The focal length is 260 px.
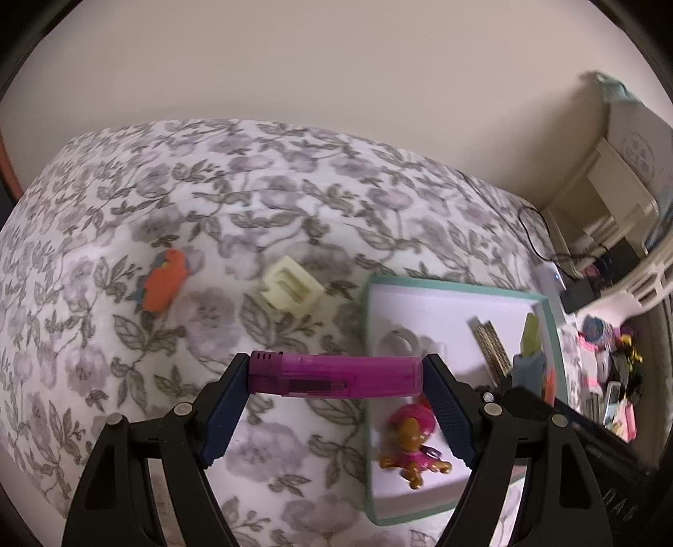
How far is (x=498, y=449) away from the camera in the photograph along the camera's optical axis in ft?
0.170

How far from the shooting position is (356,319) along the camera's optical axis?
25.7cm

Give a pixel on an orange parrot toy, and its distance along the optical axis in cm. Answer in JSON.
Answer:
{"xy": [164, 280], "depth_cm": 21.4}

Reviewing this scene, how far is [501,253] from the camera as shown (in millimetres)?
346

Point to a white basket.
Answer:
[648, 273]

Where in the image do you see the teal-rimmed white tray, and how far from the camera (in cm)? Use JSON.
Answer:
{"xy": [459, 288], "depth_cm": 27.1}

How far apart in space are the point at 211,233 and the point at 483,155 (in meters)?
0.539

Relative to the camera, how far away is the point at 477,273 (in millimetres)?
320

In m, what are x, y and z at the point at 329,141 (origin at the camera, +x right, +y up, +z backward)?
(-0.011, 0.256, -0.396)

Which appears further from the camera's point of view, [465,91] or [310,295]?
[465,91]

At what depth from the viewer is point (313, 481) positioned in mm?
179

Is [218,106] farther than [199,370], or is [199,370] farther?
[218,106]

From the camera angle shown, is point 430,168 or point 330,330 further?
point 430,168

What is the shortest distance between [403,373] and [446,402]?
0.085 ft

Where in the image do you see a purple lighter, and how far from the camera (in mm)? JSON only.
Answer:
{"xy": [334, 376], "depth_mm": 105}

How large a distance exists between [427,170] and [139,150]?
0.540 metres

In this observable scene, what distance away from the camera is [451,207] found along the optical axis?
373 millimetres

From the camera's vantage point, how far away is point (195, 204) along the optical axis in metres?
0.284

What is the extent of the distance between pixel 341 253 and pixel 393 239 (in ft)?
0.236

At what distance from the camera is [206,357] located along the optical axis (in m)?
0.211

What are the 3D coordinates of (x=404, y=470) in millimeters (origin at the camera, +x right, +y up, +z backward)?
(62, -164, -186)
